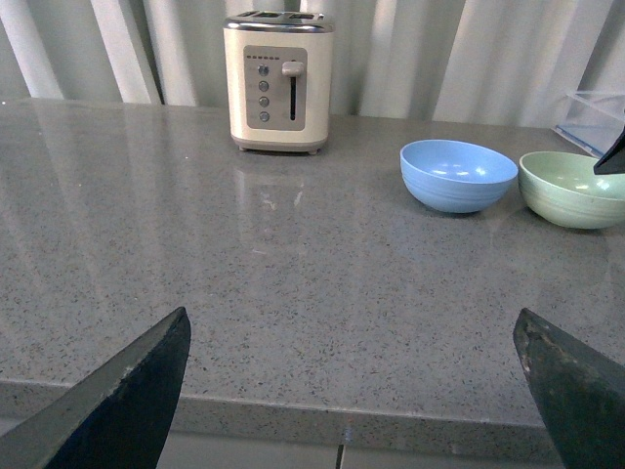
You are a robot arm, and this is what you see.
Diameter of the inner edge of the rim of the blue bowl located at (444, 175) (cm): 12.6 cm
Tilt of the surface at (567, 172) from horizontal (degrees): 55 deg
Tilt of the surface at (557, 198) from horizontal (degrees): 75 deg
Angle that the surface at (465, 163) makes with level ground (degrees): 61 deg
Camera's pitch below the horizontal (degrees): 32 deg
